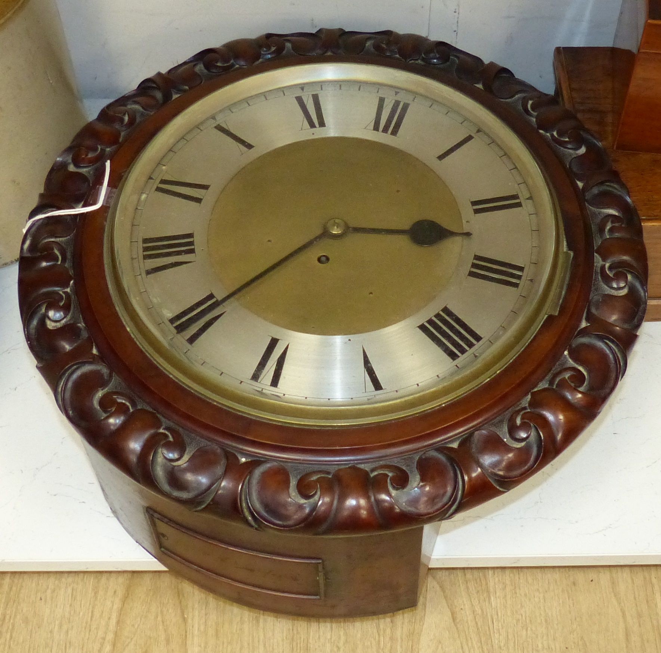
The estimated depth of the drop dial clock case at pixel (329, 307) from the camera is 101.9 cm.
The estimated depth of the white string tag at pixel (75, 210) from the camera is 105.0 cm.
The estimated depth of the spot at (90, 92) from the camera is 133.6 cm.
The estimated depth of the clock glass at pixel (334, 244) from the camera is 105.4 cm.
